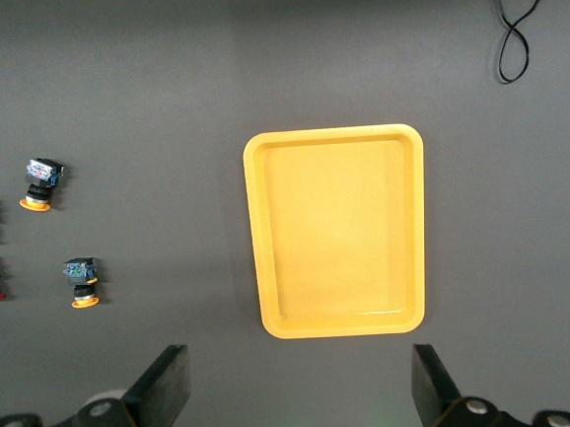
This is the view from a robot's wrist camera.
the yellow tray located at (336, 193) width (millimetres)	266
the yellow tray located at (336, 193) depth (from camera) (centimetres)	60.0
